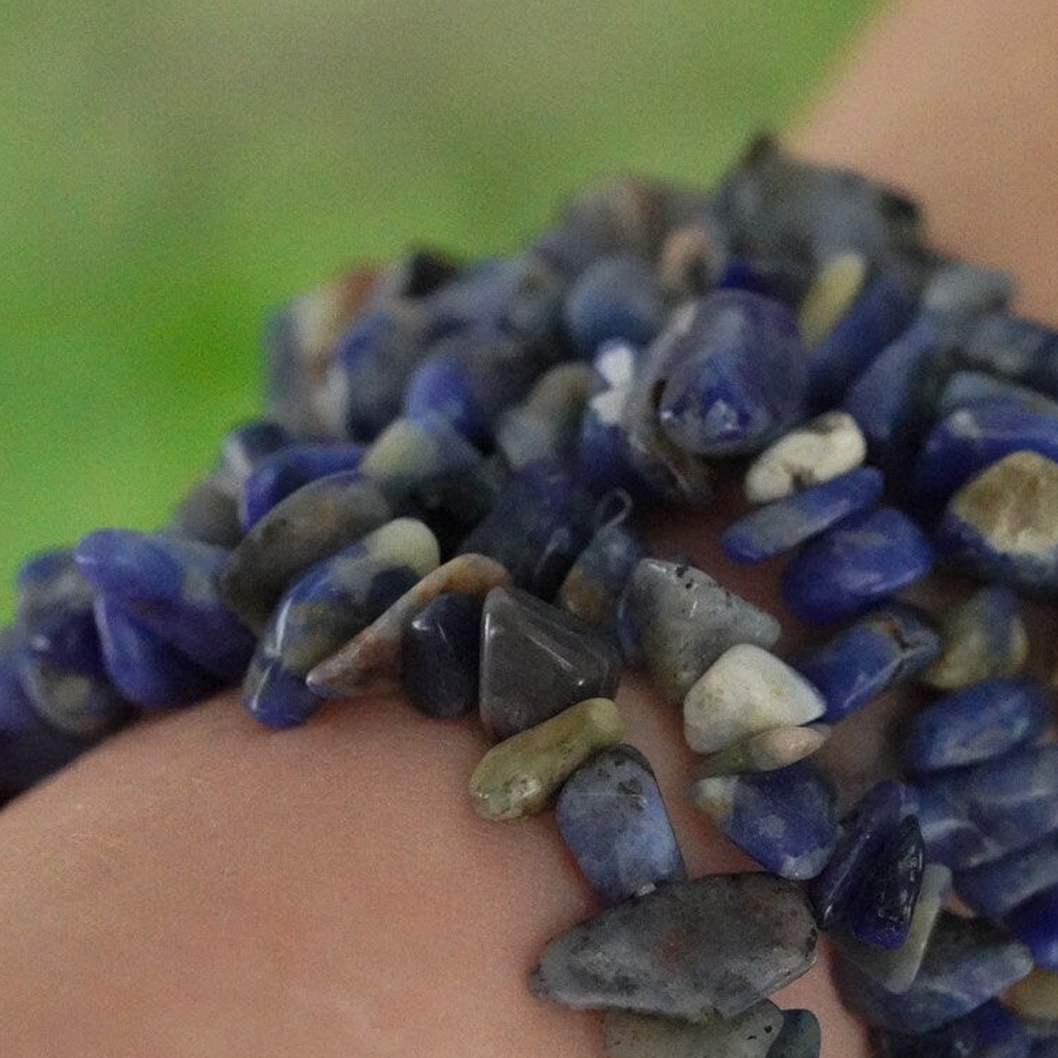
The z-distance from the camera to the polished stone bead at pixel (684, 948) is 17 centimetres.
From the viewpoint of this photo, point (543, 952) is 17 centimetres away.
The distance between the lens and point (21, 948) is 16 centimetres.
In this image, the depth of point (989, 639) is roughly 18 centimetres.
